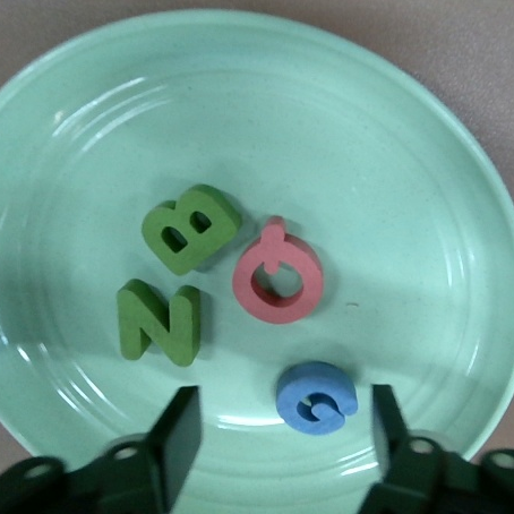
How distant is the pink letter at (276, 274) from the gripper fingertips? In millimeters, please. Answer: approx 49 mm
